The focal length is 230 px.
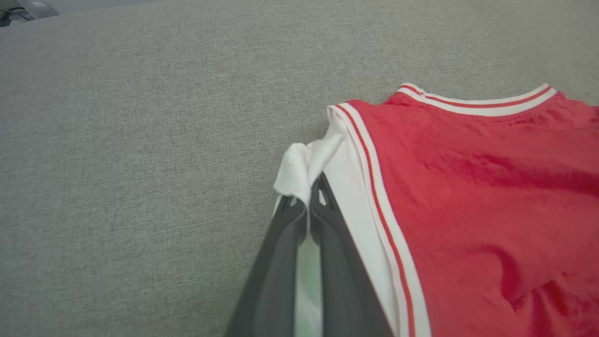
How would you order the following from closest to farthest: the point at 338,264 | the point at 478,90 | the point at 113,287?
the point at 338,264 → the point at 113,287 → the point at 478,90

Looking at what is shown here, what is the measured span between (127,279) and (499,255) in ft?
0.775

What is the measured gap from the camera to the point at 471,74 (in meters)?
0.216

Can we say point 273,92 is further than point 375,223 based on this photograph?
Yes

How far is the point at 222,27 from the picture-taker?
0.220 m

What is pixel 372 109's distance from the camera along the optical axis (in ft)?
0.583

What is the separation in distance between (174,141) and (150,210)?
5.2 centimetres

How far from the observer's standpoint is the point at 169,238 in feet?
0.471

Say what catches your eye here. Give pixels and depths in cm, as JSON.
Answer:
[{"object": "garment", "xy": [468, 196], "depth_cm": 16.5}]

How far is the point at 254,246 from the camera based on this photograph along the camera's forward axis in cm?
14.6

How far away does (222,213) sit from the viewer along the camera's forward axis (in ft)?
0.496

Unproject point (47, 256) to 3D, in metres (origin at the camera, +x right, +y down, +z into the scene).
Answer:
(-0.159, 0.061, 0.135)

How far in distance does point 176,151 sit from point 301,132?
0.093 metres

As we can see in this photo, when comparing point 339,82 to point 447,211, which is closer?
point 447,211

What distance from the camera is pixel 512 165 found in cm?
17.1

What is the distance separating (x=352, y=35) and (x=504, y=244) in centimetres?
21.4

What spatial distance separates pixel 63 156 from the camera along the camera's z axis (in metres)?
0.159

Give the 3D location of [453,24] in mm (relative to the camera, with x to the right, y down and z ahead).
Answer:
(174, -154, 250)
